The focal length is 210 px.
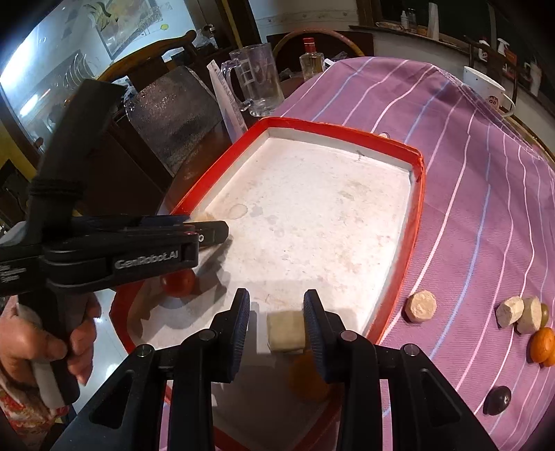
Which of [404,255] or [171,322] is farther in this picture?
[171,322]

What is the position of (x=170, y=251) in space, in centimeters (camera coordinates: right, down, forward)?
(-4.9, 0.6, 9.3)

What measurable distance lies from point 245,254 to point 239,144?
0.138 m

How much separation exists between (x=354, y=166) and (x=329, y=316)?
17.6 cm

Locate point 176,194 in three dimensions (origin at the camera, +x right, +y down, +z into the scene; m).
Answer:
(-0.156, -0.071, 0.309)

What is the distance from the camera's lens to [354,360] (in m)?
0.060

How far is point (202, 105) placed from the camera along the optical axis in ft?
1.645

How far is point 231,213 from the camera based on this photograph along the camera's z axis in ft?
0.701

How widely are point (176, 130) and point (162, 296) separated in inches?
18.18

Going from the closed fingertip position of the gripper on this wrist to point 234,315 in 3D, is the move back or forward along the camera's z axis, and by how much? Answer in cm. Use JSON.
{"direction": "back", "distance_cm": 3.6}

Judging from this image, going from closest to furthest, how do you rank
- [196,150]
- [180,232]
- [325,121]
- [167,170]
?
[180,232]
[325,121]
[196,150]
[167,170]

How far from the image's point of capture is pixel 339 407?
9.0cm

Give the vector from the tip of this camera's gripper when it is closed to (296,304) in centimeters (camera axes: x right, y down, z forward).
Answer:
(1.5, 1.2, 2.4)

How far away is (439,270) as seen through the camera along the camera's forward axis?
0.137 meters

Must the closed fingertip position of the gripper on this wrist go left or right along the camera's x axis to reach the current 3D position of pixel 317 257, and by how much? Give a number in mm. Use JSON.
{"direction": "right", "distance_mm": 33}

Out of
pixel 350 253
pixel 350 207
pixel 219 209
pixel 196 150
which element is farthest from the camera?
pixel 196 150

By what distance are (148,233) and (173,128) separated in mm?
505

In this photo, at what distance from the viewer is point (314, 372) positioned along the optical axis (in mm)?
102

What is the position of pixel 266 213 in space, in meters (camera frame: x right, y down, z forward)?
(-0.007, -0.025, 0.203)

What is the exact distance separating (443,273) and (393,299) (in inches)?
2.63

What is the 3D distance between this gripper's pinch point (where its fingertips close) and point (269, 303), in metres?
0.032

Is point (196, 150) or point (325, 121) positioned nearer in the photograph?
point (325, 121)

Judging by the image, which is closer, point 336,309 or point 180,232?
point 180,232

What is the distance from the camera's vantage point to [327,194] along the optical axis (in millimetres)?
198

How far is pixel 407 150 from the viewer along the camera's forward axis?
0.566ft

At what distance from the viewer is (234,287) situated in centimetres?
17.1

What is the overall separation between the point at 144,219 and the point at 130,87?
0.949m
